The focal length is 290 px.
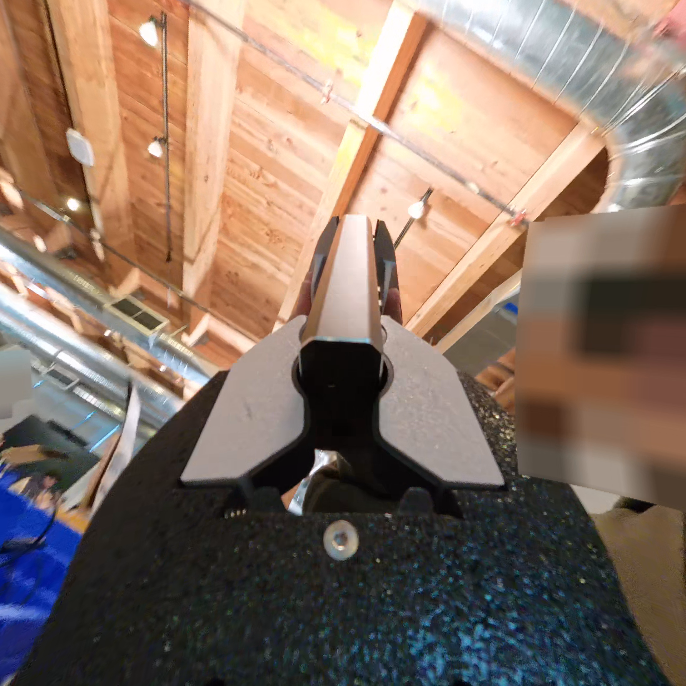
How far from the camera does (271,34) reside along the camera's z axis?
6.850 ft

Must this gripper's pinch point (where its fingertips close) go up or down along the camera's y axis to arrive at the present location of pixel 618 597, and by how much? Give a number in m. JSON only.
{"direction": "down", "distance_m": 0.051}

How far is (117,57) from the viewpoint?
2.61 meters

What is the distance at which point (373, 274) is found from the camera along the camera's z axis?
12.5 cm

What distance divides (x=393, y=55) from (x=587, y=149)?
118.6 cm

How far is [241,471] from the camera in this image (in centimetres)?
6.3

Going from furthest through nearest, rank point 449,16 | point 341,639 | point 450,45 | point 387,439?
point 450,45 → point 449,16 → point 387,439 → point 341,639

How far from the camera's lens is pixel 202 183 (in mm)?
2698

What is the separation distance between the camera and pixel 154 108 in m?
2.76

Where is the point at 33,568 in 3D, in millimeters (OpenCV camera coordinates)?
(-329, 239, 305)

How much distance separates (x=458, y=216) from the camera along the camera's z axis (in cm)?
235.6

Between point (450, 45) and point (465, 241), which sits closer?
point (450, 45)

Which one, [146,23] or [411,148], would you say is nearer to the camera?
[411,148]

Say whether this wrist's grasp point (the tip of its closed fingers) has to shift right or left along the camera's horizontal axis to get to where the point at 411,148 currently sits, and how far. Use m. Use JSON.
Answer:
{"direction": "right", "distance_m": 0.403}

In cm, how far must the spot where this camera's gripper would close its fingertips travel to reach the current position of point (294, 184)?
297.7

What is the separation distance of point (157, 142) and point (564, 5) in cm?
319.6

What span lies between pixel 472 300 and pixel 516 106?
1421mm

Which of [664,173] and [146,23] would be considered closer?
[664,173]

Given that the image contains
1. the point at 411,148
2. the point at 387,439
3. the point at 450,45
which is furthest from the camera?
the point at 450,45

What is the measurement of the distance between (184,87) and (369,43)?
5.644 feet

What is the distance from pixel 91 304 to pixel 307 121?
349.1cm

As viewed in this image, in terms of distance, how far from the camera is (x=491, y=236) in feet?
6.85

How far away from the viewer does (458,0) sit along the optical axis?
119.9 cm

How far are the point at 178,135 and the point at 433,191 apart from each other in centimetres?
254.5

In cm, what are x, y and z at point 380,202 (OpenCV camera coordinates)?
(32.9, -122.9, 250.9)

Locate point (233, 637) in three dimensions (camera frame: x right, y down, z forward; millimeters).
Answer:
(-15, 40, 39)

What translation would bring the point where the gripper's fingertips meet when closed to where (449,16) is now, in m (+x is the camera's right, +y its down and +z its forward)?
(0.463, -1.406, 1.106)
